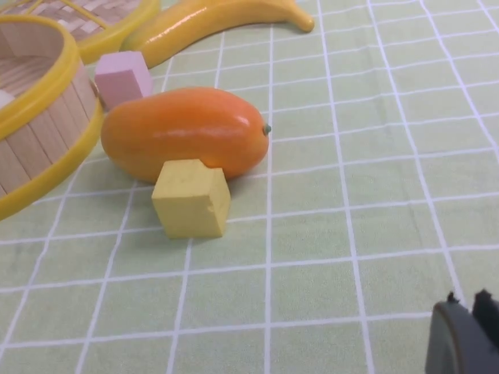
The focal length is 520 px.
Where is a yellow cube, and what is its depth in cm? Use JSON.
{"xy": [190, 196], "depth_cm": 30.7}
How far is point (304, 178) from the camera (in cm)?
35.1
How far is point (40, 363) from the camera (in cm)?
28.1
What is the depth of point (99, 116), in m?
0.436
